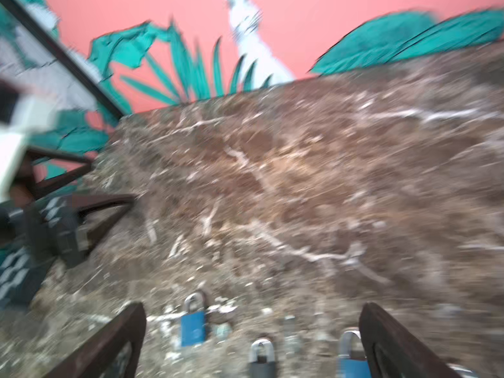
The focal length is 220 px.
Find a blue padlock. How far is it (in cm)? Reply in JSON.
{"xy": [193, 320], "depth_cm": 29.9}
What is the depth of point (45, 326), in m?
0.404
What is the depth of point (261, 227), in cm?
34.8
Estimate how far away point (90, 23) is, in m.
0.542
